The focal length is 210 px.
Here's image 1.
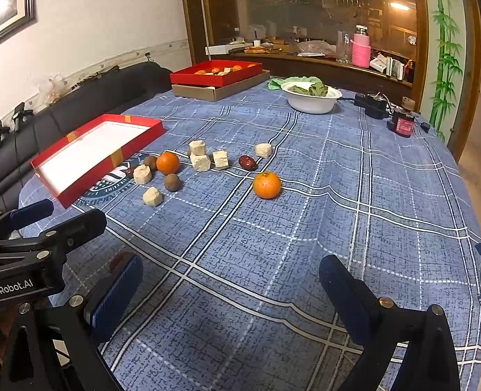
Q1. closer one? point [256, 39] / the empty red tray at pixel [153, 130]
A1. the empty red tray at pixel [153, 130]

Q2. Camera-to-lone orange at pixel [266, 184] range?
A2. ~237 millimetres

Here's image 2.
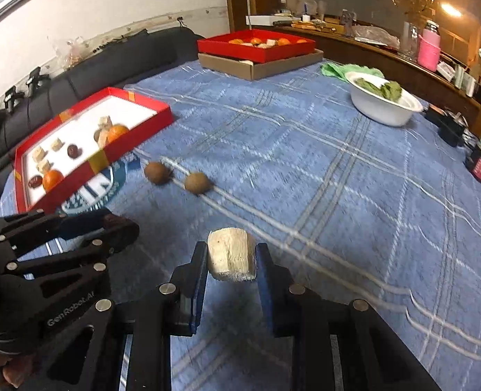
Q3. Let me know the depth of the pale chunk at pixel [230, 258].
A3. ~101 millimetres

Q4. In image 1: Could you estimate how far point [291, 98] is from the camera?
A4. ~446 millimetres

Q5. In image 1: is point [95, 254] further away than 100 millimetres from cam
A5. yes

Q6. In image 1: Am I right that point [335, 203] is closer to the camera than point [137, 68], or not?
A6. yes

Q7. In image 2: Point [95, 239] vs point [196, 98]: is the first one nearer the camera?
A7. yes

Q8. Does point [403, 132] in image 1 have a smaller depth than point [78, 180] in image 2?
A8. no

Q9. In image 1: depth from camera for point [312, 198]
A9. ~245 millimetres

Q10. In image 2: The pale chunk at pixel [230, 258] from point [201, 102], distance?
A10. ~301 millimetres

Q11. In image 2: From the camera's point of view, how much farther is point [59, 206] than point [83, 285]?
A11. ~117 millimetres

